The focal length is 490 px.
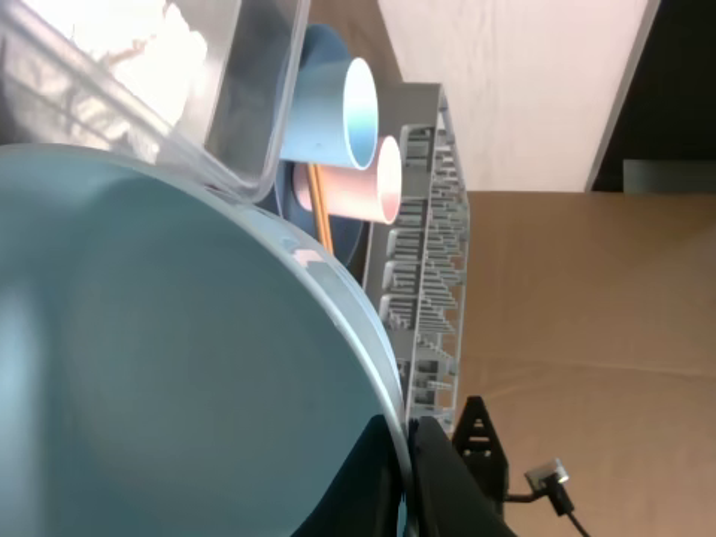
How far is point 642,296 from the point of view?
103.4 cm

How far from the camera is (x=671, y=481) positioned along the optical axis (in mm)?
926

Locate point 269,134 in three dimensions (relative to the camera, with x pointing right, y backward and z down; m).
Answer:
(-0.038, -0.215, -0.058)

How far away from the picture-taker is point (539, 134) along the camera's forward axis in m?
0.922

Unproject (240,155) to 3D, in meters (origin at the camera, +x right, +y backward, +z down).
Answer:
(-0.049, -0.210, -0.048)

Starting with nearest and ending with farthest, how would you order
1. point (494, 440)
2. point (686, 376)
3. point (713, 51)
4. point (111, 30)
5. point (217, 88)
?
point (111, 30)
point (217, 88)
point (494, 440)
point (713, 51)
point (686, 376)

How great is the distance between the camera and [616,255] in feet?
3.513

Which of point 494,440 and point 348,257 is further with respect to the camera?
point 494,440

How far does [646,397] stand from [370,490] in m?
1.127

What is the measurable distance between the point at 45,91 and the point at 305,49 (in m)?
0.267

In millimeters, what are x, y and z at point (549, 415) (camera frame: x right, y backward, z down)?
(418, -1020, 320)

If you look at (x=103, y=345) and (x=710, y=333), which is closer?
(x=103, y=345)

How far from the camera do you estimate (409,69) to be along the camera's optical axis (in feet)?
2.590

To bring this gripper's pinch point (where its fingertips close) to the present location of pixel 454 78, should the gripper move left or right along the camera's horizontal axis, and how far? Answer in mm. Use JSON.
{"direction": "right", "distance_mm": 154}

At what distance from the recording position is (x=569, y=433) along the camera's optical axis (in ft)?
3.281

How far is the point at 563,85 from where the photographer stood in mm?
773

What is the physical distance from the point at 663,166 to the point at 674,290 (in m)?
0.290

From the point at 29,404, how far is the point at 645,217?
1218 mm

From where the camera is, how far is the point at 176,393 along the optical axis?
0.134m

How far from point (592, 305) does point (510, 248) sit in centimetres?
22.7

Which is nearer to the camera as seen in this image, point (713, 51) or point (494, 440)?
point (494, 440)

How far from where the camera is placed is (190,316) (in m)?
0.126

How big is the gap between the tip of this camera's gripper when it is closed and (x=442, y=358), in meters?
0.910

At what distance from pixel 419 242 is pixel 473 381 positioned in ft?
2.049

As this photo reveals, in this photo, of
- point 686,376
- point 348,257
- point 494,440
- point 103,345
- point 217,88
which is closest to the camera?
point 103,345

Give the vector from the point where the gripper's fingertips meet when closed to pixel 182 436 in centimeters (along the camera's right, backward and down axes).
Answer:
(-5.5, -4.2, 1.2)

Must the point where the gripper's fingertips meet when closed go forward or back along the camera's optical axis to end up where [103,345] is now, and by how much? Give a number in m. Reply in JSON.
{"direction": "forward", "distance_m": 0.034}
